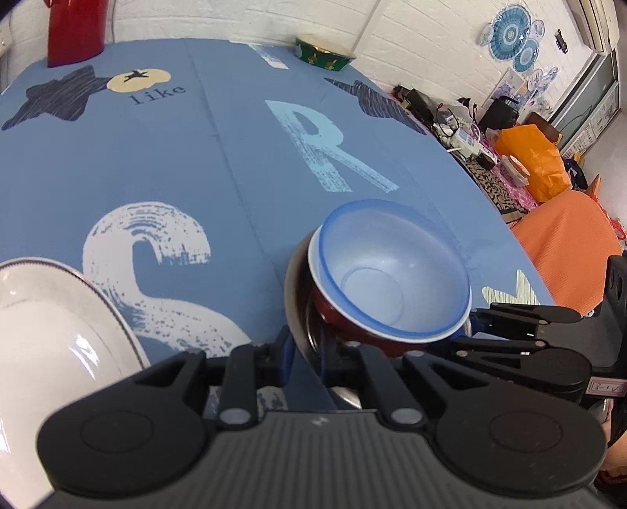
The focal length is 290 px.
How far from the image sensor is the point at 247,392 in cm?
6.9

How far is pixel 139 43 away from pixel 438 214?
70.3 cm

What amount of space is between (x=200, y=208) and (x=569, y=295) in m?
0.947

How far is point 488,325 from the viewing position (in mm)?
210

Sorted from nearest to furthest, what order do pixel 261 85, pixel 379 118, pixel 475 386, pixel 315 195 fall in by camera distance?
pixel 475 386, pixel 315 195, pixel 261 85, pixel 379 118

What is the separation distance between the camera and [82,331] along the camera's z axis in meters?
0.115

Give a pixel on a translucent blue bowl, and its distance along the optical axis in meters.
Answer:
(392,274), 0.194 meters

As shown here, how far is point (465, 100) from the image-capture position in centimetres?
105.4

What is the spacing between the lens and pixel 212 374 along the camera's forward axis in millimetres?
92

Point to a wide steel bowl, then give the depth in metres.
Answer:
(294, 298), 0.156 metres

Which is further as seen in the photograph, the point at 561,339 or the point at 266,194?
the point at 266,194

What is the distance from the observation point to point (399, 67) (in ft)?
2.717

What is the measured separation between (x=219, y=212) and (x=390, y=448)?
0.226m

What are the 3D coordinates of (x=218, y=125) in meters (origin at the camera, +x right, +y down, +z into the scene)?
(-0.125, -0.159, 0.305)

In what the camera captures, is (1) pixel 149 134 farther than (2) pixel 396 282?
Yes

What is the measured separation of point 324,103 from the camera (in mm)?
447

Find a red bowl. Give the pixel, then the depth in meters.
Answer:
(345, 329), 0.143 meters

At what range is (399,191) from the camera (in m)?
0.360

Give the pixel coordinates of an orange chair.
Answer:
(568, 243)

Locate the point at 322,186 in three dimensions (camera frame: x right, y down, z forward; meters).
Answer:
(-0.002, -0.078, 0.306)

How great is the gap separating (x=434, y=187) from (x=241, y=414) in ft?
1.385
